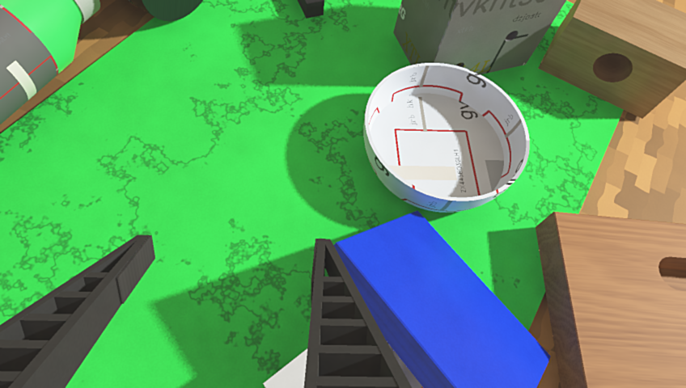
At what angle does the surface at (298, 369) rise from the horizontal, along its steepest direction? 0°
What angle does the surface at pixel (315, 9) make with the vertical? 0°
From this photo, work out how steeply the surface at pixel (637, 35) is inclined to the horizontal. 0°
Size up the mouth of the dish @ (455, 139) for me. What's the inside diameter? 8 cm
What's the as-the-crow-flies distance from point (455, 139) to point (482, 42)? 6 cm
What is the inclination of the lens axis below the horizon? 62°
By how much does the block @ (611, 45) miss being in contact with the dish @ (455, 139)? 6 cm
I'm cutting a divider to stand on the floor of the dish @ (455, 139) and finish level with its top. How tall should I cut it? 2 cm
